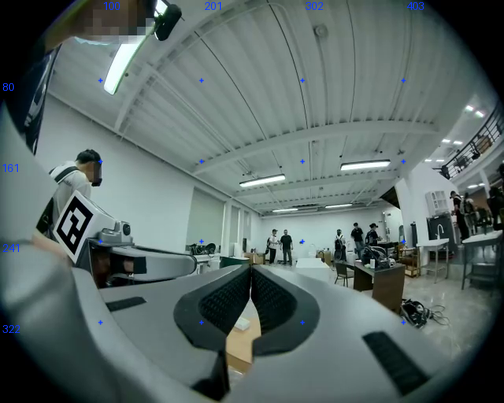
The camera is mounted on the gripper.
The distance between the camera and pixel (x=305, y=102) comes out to 1.2 metres.
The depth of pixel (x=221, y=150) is 2.2 metres.
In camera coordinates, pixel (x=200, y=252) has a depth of 2.4 metres.
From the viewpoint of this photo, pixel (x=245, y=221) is 4.9 metres away.
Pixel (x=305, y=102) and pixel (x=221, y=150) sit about 1.7 metres from each other.
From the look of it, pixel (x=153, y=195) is 2.0 metres from the camera.
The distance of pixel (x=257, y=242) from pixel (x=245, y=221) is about 1.2 metres.
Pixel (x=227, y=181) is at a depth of 3.5 metres.
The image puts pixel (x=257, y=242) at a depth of 5.2 metres.
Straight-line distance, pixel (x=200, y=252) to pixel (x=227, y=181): 2.1 metres.
